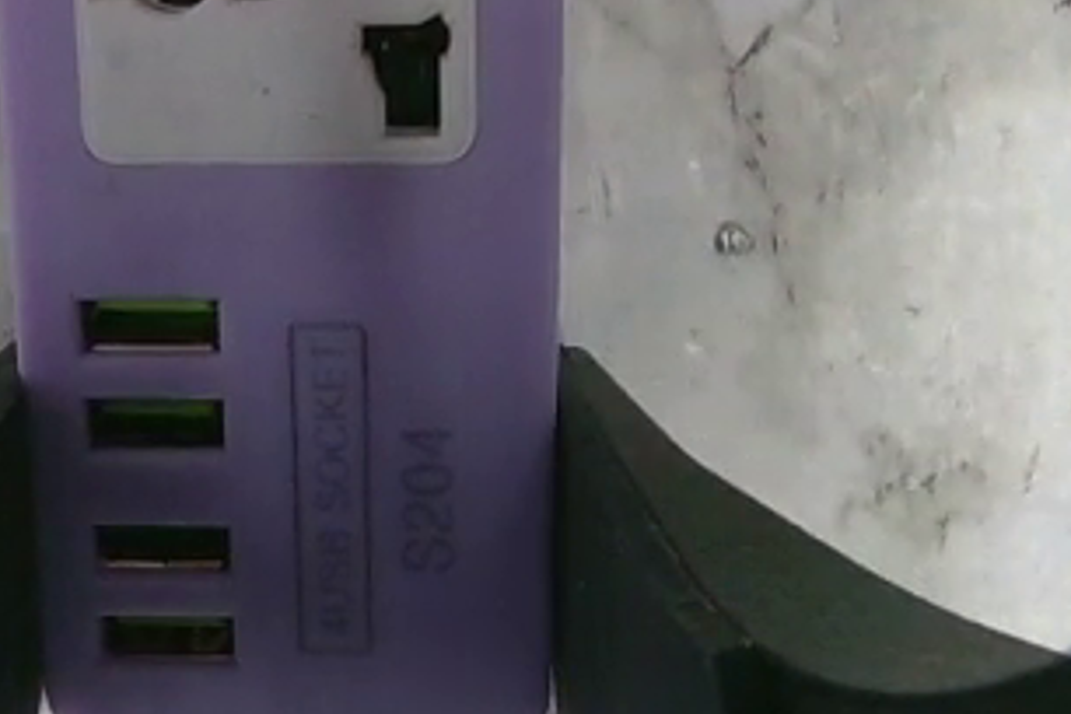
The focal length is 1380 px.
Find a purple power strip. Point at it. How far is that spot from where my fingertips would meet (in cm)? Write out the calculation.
Where the fingertips would meet: at (302, 380), depth ≈ 14.9 cm
Purple power strip: at (365, 628), depth ≈ 12.8 cm
Ahead = object depth − fingertip depth = 12.8 − 14.9 = -2.1 cm
Right of the fingertips ≈ 0.7 cm
Down from the fingertips ≈ 2.0 cm
Total distance = √(ahead² + right² + down²) = √((-2.1)² + 0.7² + 2.0²) = 3.0 cm
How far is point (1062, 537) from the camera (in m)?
0.15
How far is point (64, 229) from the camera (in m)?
0.12
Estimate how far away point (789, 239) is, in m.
0.15
